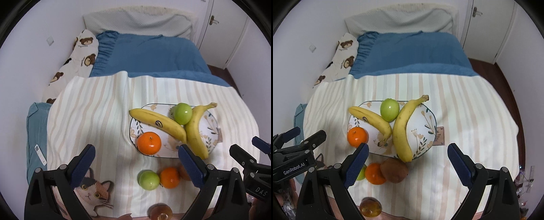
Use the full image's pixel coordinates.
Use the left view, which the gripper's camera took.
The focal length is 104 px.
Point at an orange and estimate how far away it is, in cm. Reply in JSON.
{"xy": [149, 143], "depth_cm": 23.7}
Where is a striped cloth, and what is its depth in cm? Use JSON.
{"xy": [94, 108], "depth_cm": 30.8}
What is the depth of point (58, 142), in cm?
25.9
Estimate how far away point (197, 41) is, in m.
1.089
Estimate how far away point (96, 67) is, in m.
0.826
